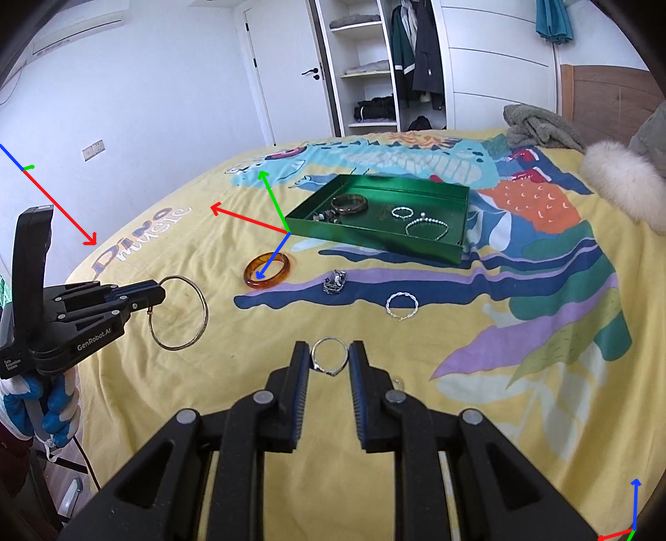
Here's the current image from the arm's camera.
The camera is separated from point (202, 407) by 9.2 inches.
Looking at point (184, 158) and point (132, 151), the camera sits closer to point (132, 151).
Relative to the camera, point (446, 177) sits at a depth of 20.9 inches.
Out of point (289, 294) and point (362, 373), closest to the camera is point (362, 373).
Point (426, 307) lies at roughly 11.2 inches from the camera.
